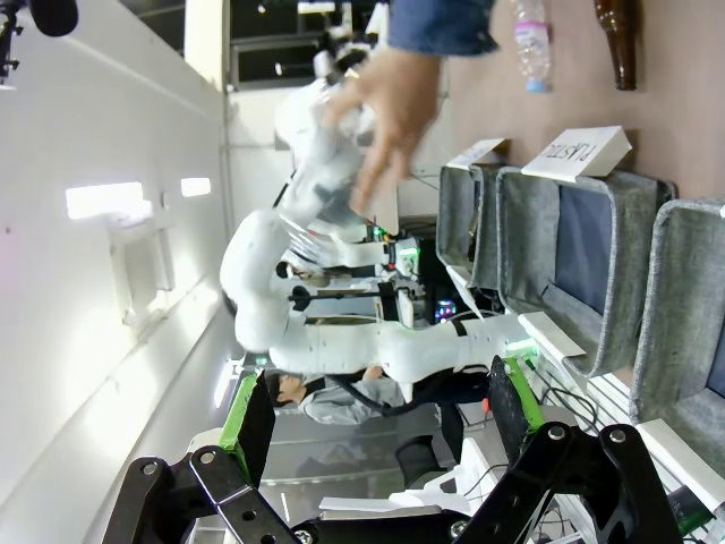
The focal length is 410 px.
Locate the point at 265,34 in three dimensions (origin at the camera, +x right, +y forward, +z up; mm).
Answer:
(-1455, 5318, 3674)

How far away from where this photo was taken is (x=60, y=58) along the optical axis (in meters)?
1.639

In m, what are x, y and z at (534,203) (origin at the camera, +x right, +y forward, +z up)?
(0.271, 0.609, 0.121)

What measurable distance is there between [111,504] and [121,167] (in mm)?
2218

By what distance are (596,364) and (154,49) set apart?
4.017 metres

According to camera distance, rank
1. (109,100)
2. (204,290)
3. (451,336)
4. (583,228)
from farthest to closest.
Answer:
(204,290)
(109,100)
(451,336)
(583,228)

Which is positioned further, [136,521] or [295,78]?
[295,78]

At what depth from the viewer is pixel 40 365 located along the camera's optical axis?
147.8 centimetres

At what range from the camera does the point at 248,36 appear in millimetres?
5304

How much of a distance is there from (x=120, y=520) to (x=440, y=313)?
7.873 feet

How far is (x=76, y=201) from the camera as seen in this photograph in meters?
1.942

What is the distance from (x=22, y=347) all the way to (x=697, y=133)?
7.169ft

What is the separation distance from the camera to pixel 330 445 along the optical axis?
3641mm

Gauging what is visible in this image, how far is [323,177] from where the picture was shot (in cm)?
80.4

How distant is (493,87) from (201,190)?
4282mm

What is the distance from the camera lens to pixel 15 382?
128.0 centimetres

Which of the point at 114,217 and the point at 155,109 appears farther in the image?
the point at 155,109

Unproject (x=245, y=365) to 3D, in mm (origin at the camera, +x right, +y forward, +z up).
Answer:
(-1632, 5499, -1190)

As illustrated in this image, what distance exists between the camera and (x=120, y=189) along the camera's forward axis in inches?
98.35

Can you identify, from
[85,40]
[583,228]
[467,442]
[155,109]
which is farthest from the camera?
[155,109]

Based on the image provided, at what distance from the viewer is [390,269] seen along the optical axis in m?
2.158

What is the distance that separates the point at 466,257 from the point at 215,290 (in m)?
4.245

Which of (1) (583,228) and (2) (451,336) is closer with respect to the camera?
(1) (583,228)
